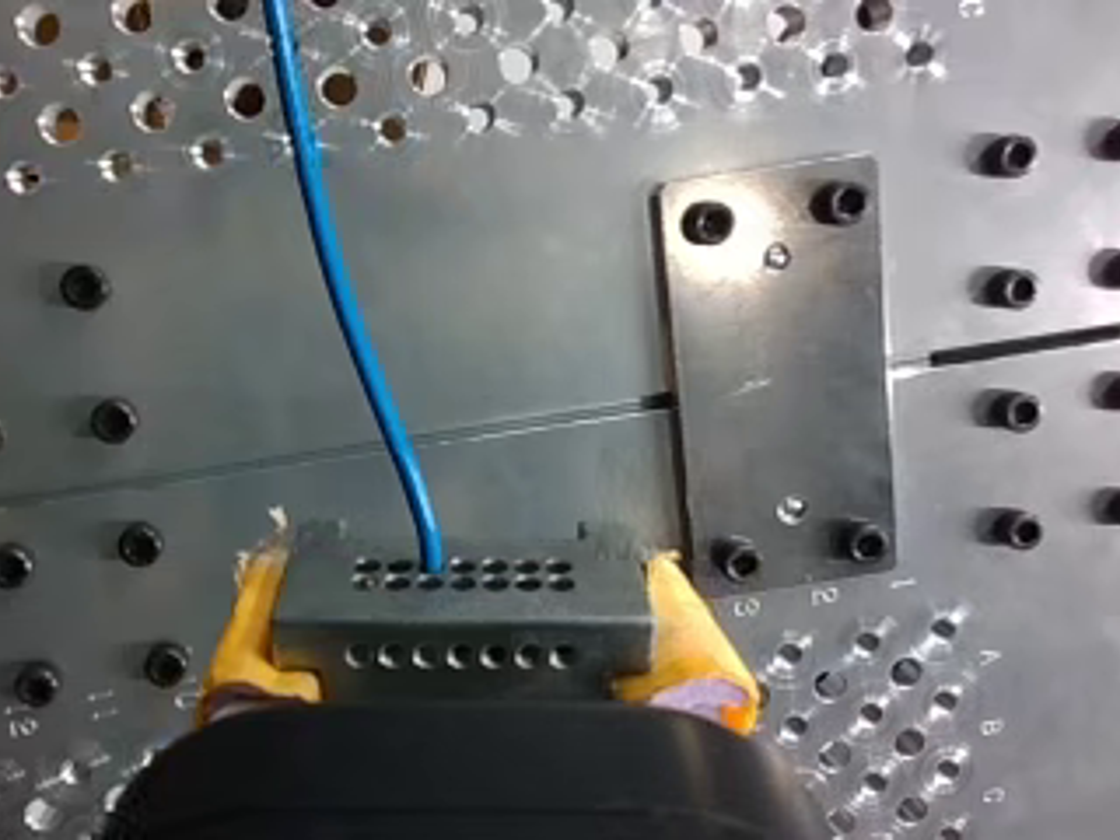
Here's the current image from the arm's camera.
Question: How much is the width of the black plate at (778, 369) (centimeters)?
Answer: 5.1 centimeters

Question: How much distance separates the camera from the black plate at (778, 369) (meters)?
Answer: 0.248 meters

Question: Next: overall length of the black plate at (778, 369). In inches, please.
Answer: 3.9 inches

